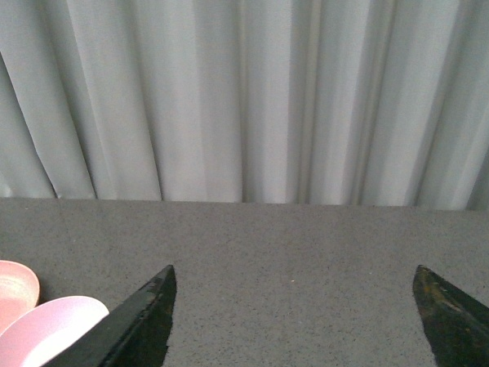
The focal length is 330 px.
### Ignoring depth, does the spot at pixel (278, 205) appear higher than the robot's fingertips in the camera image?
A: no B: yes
B: yes

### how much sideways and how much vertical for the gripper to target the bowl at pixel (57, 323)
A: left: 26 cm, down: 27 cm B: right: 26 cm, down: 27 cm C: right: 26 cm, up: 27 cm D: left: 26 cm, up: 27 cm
A: left: 26 cm, down: 27 cm

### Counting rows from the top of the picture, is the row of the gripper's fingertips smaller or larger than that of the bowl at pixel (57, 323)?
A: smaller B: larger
A: smaller

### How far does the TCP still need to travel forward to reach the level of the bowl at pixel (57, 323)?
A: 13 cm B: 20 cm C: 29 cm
B: 20 cm

